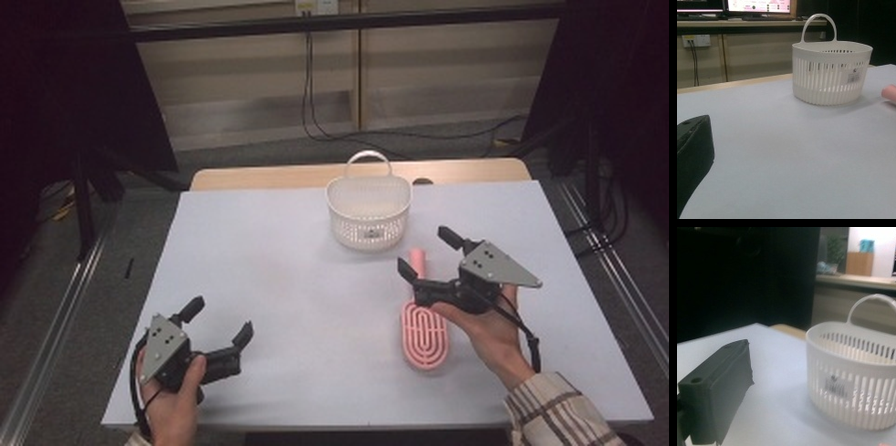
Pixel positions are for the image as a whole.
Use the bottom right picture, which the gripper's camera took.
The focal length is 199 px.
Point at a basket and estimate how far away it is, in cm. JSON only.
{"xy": [863, 378], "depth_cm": 21.9}
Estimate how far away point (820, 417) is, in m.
0.270
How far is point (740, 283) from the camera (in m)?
1.489
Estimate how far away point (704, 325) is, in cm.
135.6
